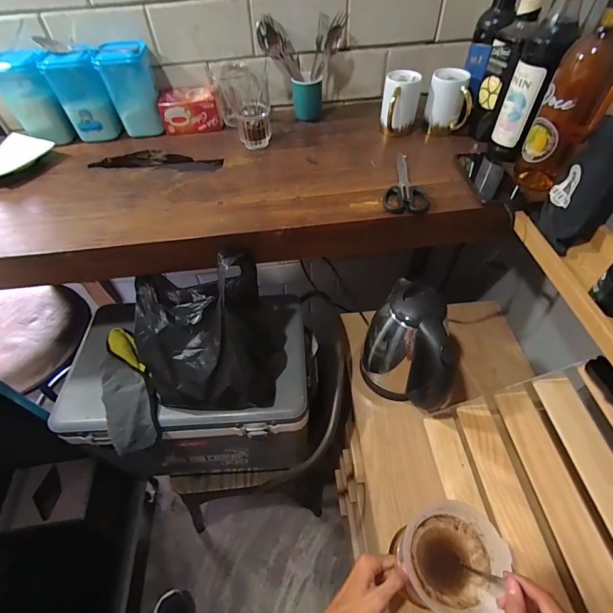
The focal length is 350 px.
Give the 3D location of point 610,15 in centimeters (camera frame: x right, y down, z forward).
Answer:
(37.5, -35.8, 43.3)

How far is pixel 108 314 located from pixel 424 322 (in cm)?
68.7

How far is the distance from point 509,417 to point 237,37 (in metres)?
0.881

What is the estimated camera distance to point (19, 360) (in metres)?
0.818

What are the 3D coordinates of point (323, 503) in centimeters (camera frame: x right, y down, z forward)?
(5.8, 69.4, 123.8)

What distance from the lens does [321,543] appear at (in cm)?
116.8

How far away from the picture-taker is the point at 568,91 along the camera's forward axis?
1.596 ft

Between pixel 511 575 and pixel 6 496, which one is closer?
pixel 511 575

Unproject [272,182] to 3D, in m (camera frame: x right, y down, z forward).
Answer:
(-0.062, -0.224, 0.637)

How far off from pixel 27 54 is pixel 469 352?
1.067 meters

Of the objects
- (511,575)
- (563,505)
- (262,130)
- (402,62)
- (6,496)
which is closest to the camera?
(511,575)

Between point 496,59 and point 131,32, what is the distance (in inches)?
26.09

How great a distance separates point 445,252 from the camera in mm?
1040

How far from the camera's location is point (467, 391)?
716mm

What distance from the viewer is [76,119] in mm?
711

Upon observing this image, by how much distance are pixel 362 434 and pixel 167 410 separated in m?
0.375

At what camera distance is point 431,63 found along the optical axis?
78.3cm

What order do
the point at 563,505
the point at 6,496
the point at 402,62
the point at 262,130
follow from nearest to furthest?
1. the point at 563,505
2. the point at 262,130
3. the point at 402,62
4. the point at 6,496

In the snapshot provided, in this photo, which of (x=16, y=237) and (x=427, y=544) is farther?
(x=16, y=237)

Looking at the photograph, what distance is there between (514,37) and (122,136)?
75.5 cm

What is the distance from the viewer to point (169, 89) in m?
0.757

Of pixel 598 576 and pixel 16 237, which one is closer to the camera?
pixel 598 576

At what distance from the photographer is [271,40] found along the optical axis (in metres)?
0.658
